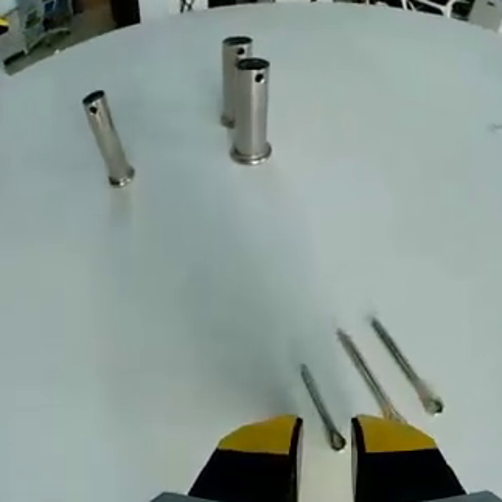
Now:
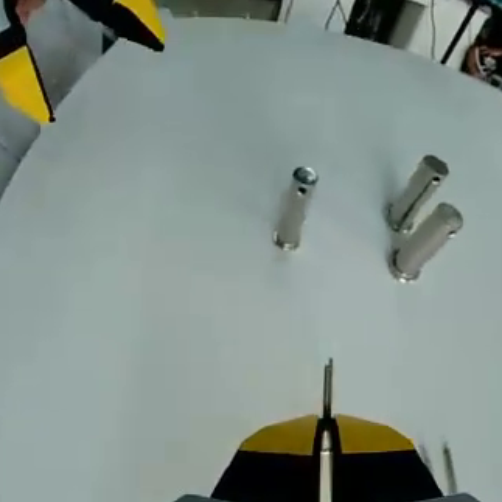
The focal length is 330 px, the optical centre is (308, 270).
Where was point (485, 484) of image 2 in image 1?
[465, 355]
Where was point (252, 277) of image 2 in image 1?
[94, 223]
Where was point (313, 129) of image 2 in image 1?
[144, 89]
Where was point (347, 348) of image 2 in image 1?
[201, 249]
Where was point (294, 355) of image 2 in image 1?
[143, 276]
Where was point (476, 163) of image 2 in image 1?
[327, 56]
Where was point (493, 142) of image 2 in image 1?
[346, 37]
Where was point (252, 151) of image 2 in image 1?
[89, 128]
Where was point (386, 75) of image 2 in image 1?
[219, 26]
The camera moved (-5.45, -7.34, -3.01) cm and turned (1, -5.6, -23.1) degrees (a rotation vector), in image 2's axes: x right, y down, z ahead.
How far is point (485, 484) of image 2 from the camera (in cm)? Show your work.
Same point in image 1: (465, 355)
Lens distortion: too large to triangulate
Estimated depth ≈ 16.8 cm
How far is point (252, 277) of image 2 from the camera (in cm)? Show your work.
Same point in image 1: (94, 223)
Lens distortion: too large to triangulate
Estimated depth ≈ 20.5 cm
